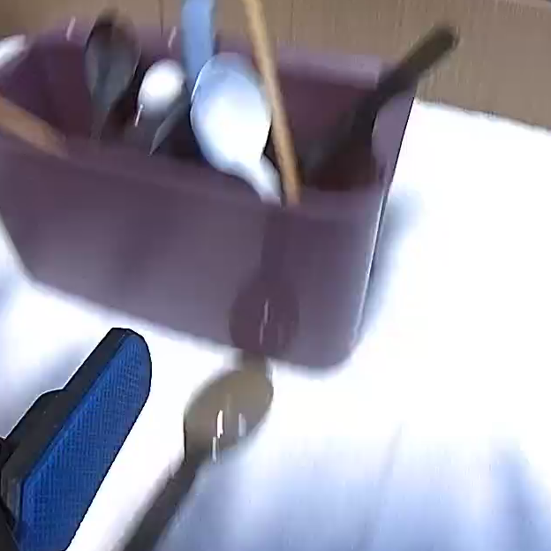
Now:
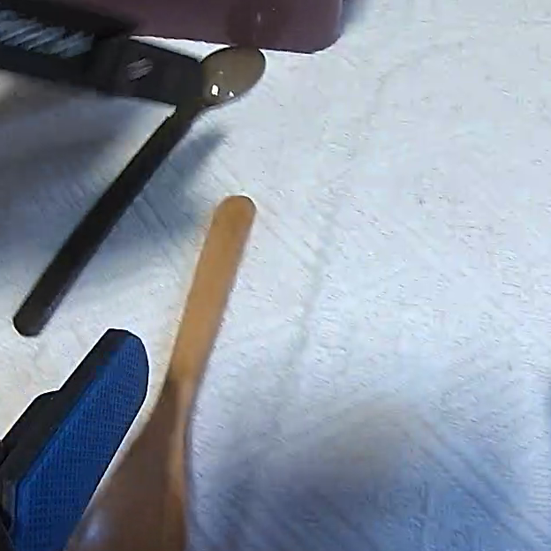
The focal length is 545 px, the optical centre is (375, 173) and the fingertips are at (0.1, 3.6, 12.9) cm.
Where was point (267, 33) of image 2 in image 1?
[277, 337]
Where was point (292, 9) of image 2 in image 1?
[304, 318]
